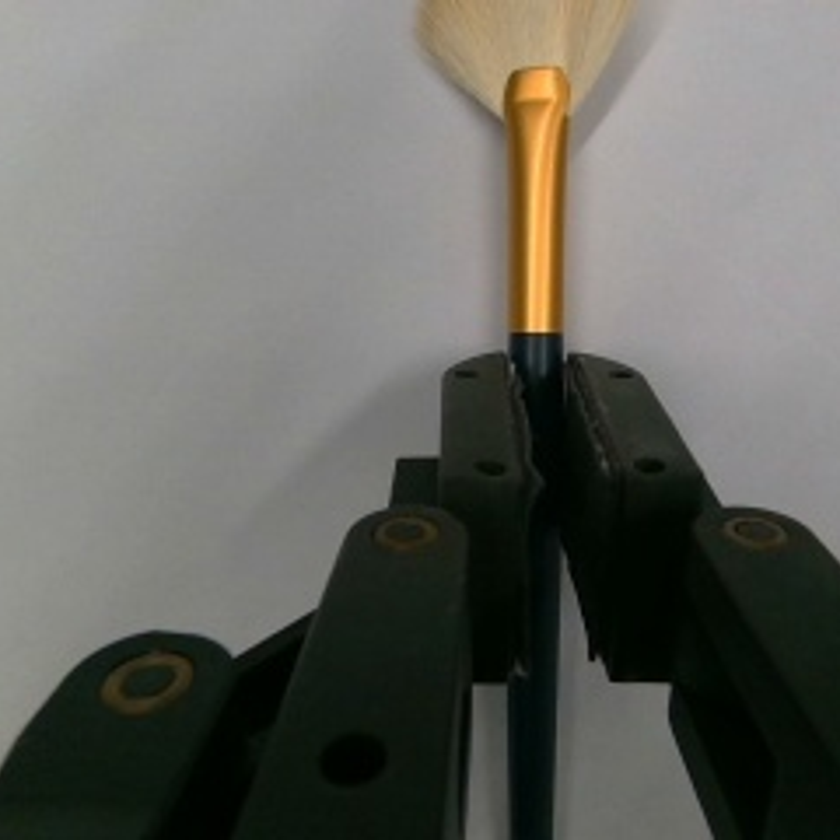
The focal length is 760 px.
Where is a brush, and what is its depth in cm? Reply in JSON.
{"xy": [526, 50], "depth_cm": 9.5}
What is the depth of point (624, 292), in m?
0.11
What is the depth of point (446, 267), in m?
0.11
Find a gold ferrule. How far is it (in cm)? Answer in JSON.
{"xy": [533, 99], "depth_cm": 9.4}
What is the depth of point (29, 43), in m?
0.10
